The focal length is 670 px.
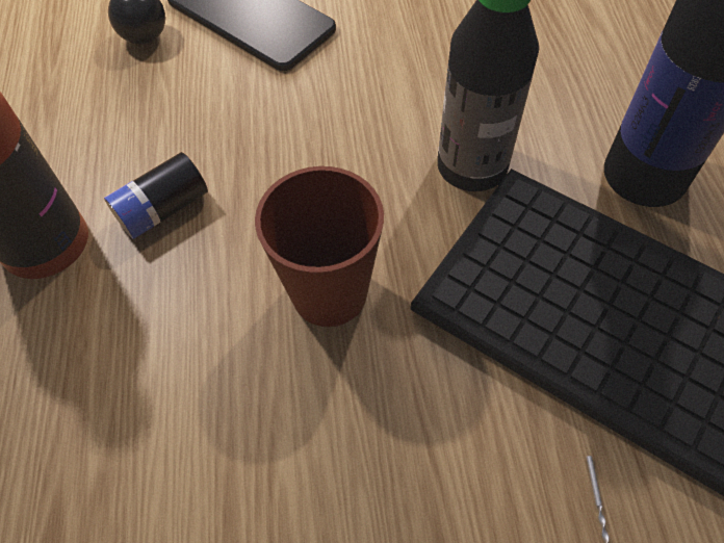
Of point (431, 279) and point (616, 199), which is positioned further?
point (616, 199)

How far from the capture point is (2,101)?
1.214 feet

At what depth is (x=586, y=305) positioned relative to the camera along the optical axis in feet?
1.361

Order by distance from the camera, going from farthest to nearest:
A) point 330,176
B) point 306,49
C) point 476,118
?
point 306,49
point 476,118
point 330,176

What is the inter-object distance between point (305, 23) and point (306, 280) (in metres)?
0.293

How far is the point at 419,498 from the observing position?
374mm

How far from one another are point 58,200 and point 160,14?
0.669ft

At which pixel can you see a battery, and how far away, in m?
(156, 195), 0.450 m

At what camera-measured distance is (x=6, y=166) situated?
37.6cm

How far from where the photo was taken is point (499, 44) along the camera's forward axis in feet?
1.244

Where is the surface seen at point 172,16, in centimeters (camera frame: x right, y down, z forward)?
(-16.4, -22.0, 58.6)

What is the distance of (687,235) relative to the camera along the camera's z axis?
46.0 centimetres

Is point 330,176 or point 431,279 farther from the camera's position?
point 431,279

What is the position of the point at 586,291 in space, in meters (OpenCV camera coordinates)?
(0.140, 0.013, 0.422)

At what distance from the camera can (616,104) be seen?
20.58 inches

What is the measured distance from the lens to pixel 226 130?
51.8 cm

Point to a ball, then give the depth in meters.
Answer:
[136,15], 0.534 meters

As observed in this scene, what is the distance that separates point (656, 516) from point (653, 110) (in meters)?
0.237

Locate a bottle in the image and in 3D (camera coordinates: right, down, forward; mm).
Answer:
[488, 82], at (74, -110, 395)

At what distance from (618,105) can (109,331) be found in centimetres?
40.6
